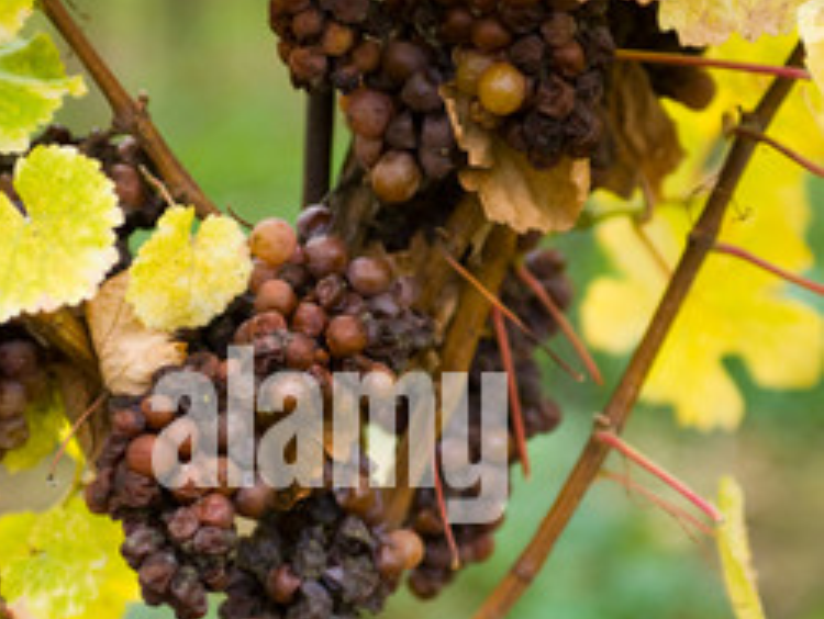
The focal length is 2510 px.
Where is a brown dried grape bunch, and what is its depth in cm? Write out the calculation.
Position in the image: (271, 337)
Opposite edges: (130, 564), (364, 255)
Span in pixels = sqrt((364 - 130)^2 + (564 - 255)^2) = 388 px
Actual span ≈ 12.7 cm
Depth = focal length * actual span / span in pixels = 2510 * 12.7 / 388 = 82.2 cm
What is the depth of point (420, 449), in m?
0.91
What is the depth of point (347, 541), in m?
0.85
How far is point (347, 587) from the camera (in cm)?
84.7
